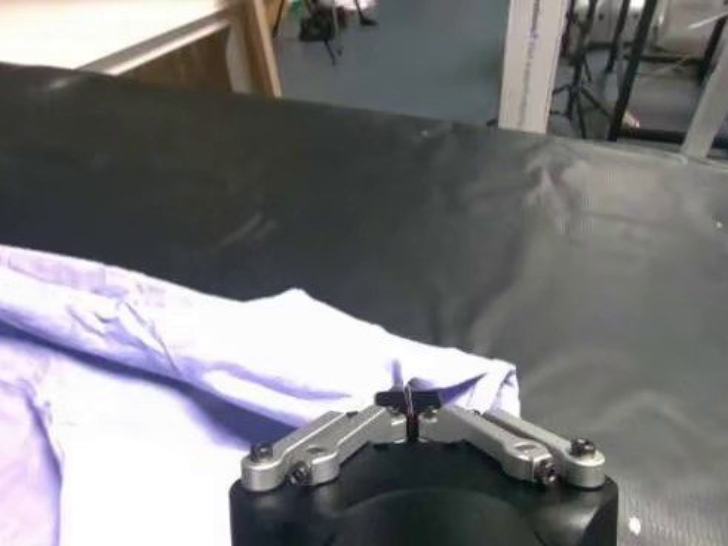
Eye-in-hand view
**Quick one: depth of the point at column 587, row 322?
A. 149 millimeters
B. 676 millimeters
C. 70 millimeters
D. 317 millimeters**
D

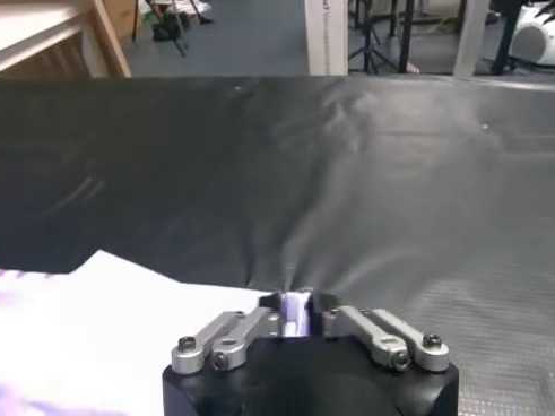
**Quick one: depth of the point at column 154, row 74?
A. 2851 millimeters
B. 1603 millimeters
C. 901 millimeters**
A

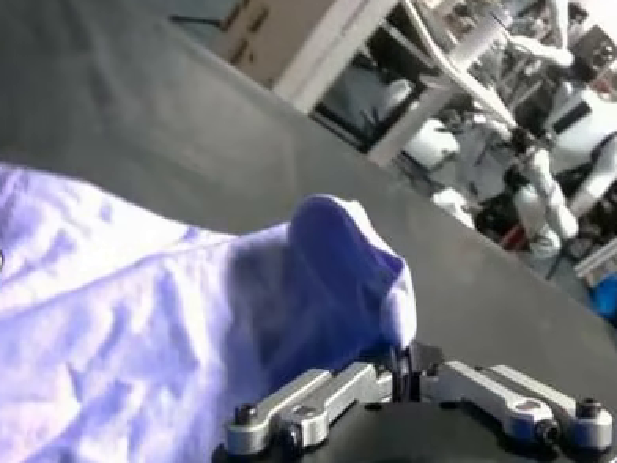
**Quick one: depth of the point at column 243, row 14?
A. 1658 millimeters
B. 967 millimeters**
A

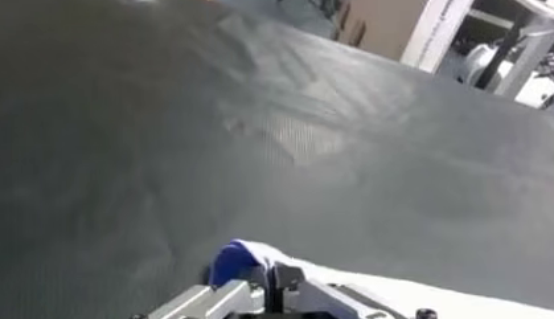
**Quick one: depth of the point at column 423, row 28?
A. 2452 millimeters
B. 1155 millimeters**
B

